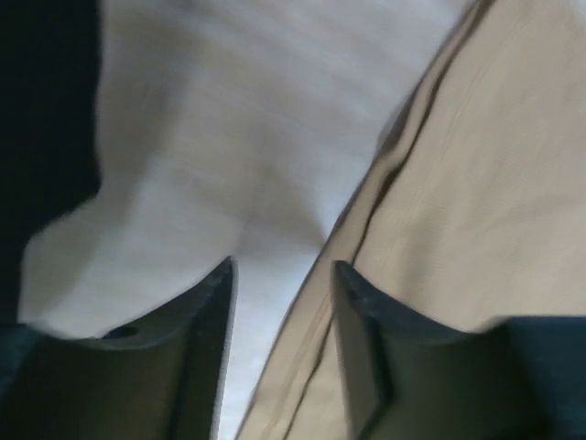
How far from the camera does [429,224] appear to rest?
6.60 inches

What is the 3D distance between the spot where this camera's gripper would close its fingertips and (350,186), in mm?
44

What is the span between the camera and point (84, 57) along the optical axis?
4.86 inches

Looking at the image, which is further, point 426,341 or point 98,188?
point 98,188

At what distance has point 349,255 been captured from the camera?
167 mm

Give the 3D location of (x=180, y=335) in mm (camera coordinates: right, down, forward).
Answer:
(-23, 23, 73)

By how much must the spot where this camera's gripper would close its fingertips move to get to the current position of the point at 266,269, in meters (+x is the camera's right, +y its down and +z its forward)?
(-0.009, 0.003, 0.013)

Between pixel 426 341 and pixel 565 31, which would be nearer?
pixel 426 341

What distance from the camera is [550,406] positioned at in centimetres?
3.2

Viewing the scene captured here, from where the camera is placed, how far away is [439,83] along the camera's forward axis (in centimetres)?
14.6

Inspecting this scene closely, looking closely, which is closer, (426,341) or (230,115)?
(426,341)

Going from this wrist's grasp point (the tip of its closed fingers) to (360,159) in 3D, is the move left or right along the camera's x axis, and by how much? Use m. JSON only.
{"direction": "right", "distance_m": 0.031}

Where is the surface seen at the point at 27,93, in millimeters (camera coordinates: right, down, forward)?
(-93, -45, 124)

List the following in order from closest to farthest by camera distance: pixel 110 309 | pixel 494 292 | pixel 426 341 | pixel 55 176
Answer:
pixel 426 341 → pixel 55 176 → pixel 110 309 → pixel 494 292

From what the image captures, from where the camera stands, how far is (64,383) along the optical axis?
4.1 cm

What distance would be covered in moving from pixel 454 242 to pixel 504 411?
146mm

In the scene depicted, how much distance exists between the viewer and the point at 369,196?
15.8cm

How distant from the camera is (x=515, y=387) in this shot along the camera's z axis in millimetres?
37

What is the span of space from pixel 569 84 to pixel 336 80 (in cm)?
10.6

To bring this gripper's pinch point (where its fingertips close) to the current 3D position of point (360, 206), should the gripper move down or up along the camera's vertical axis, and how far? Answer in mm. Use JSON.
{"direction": "up", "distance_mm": 25}

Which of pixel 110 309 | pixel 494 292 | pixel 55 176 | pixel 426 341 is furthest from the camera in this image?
pixel 494 292

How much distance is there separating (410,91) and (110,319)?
162 millimetres

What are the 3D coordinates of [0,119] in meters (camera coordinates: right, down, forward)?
(-0.104, -0.036, 0.126)

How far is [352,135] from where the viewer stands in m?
0.148

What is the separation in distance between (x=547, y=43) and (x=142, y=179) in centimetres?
17.5

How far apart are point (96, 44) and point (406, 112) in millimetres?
119

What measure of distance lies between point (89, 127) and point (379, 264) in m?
0.134
